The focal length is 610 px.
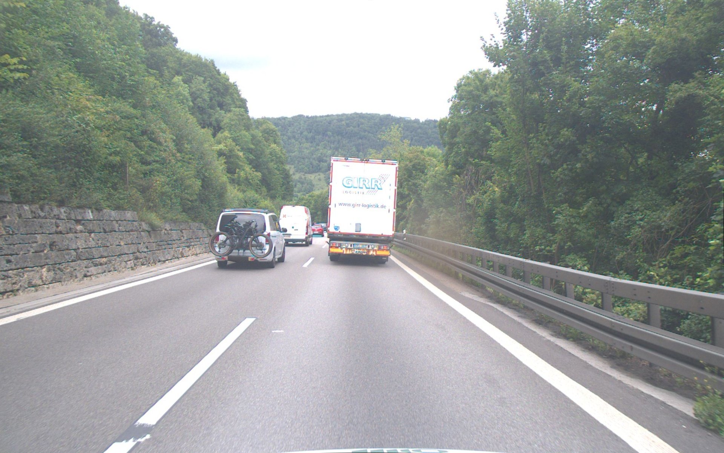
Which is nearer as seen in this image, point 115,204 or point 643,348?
point 643,348

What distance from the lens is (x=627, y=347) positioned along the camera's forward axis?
6.93 metres

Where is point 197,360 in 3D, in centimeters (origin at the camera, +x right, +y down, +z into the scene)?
(-187, 143, 666)

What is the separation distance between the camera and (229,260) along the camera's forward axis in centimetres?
1817

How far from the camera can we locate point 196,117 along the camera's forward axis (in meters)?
29.8

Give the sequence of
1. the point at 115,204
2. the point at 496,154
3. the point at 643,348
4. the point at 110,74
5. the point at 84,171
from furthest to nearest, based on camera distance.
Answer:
the point at 496,154
the point at 110,74
the point at 115,204
the point at 84,171
the point at 643,348

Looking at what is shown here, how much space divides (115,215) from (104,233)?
1.16 meters

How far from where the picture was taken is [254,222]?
18.8m

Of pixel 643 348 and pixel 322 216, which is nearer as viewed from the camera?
pixel 643 348

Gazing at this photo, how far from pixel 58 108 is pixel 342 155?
10090mm

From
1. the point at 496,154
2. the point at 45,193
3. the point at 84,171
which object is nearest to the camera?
the point at 45,193

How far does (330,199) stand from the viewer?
22.3 m

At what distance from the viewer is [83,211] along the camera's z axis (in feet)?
50.1

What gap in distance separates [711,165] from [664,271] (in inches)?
110

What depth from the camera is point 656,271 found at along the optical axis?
15.7 metres

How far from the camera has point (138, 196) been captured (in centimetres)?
1981

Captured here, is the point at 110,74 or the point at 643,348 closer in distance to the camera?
the point at 643,348

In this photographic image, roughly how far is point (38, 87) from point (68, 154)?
1640mm

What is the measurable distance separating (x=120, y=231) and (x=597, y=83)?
48.9 feet

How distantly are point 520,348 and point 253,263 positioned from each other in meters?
12.3

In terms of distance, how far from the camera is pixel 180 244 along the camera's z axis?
76.2 feet

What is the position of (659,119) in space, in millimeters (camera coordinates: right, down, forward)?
(9340, -3155, 19478)

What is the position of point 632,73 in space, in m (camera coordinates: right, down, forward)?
(7.54, -4.05, 17.36)
